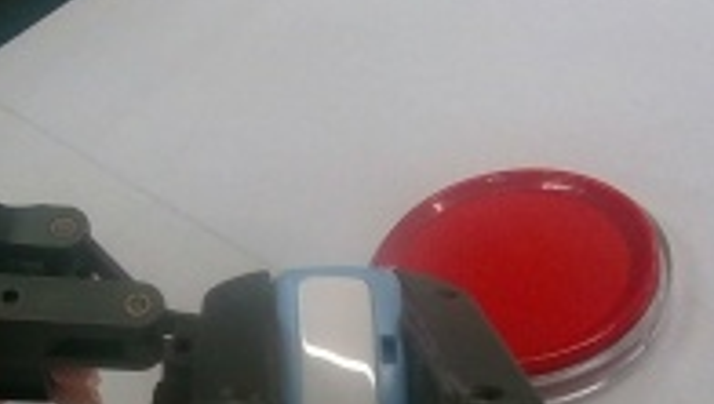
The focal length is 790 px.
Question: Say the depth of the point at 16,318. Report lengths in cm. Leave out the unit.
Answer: 13.3

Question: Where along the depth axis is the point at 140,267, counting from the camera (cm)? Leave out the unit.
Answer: 28.7

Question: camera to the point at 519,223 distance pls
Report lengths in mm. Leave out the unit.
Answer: 234

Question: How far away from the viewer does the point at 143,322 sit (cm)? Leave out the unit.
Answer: 13.8

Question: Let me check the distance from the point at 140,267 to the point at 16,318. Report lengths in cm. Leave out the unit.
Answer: 15.6

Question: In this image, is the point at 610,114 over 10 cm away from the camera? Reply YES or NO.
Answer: YES

